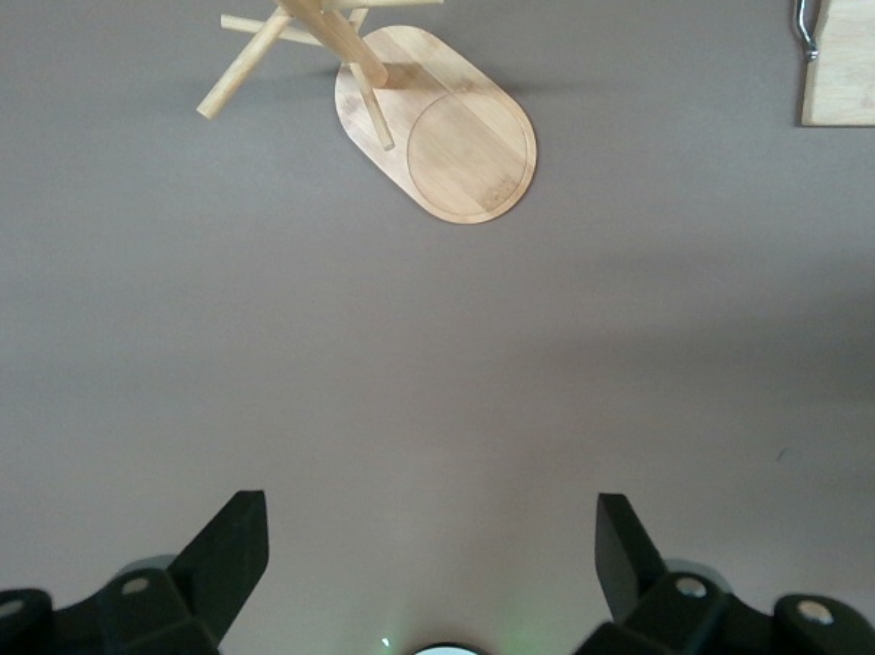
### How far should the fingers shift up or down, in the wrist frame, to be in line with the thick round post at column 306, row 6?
22.6 centimeters up

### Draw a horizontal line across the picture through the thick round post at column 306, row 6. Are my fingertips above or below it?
Below

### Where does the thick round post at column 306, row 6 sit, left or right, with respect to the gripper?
Left

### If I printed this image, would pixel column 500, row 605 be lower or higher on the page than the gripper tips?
Lower

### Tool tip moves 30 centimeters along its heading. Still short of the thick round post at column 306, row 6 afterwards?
No

